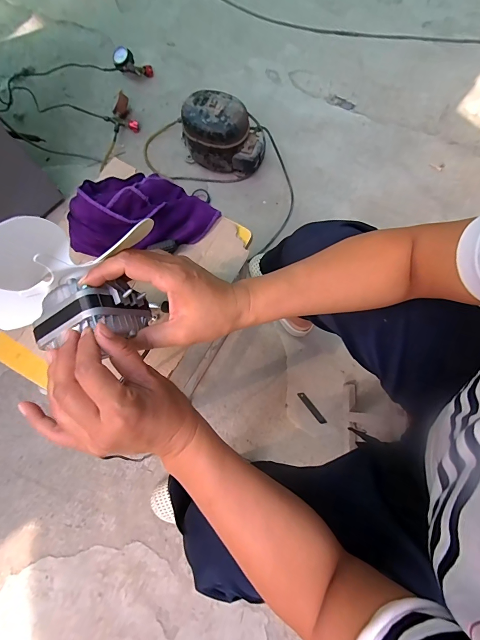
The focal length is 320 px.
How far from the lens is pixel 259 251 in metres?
0.936

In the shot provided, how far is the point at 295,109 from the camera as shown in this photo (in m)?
1.026

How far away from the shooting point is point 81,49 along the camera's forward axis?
3.640 ft

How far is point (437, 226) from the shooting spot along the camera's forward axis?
0.325 m

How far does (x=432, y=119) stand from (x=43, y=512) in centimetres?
155.5

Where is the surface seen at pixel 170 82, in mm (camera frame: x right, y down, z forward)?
(-231, -785, 1064)

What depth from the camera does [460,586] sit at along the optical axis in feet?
0.716

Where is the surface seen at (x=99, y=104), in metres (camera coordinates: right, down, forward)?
(-0.460, -0.706, 1.054)

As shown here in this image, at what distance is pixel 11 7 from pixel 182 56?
0.657m

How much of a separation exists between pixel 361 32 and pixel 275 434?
1293 mm

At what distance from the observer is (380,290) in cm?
33.6

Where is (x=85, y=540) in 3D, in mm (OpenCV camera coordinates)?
(-368, 524, 765)

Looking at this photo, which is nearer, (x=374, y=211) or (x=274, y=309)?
(x=274, y=309)

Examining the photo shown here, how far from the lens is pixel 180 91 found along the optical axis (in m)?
1.066

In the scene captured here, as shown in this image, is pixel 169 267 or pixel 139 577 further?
pixel 139 577

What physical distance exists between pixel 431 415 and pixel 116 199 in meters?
0.527

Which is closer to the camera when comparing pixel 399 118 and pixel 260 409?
pixel 260 409

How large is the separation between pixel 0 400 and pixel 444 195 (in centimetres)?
136.9

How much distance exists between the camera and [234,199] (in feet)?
3.259

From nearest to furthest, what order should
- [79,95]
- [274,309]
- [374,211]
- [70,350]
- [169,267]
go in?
[70,350] → [169,267] → [274,309] → [374,211] → [79,95]

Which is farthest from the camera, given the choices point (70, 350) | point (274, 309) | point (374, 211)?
point (374, 211)

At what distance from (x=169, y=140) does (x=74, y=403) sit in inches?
39.41

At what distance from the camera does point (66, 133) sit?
1025 mm
